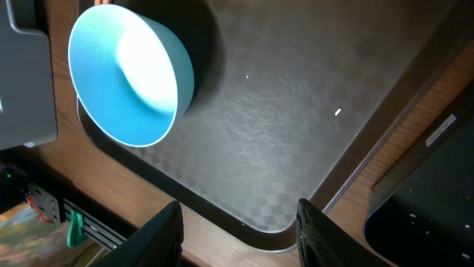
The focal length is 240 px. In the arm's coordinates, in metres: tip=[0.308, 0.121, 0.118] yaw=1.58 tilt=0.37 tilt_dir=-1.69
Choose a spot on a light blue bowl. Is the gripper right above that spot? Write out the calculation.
Light blue bowl: at (130, 67)
Where the gripper would land: (290, 121)
Offset right in the image ≈ -0.170 m
Offset up in the image ≈ 0.036 m
Image right, in the arm's axes = (cos(yaw), sin(yaw)) = (cos(1.58), sin(1.58)) = (-0.009, 1.000)
Image up, in the arm's axes = (-sin(yaw), cos(yaw)) = (-1.000, -0.009)
Move = offset right × image right + offset up × image up = -0.170 × (-0.009, 1.000) + 0.036 × (-1.000, -0.009) = (-0.034, -0.170) m
Goal = tip + move = (0.308, 0.121) + (-0.034, -0.170) = (0.274, -0.049) m
Distance to move = √((-0.034)² + (-0.170)²) = 0.173 m
Lined up (within 0.02 m)? 0.173 ≥ 0.02, so no
